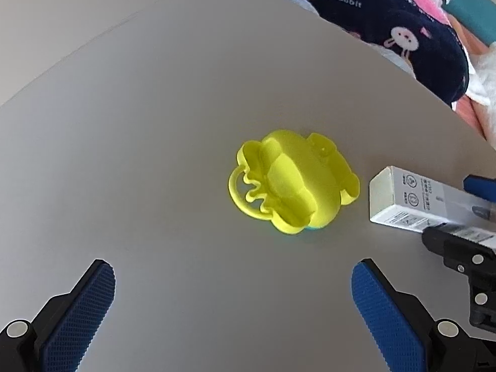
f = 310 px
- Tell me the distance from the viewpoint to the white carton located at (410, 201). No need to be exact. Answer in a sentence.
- The camera sees the white carton located at (410, 201) at a depth of 158 mm.
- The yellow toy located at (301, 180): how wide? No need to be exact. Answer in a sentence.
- Side to side, the width of the yellow toy located at (301, 180) is about 52 mm.
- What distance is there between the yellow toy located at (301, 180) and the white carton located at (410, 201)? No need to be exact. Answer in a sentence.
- The straight-line distance between the yellow toy located at (301, 180) and the white carton located at (410, 201) is 72 mm.
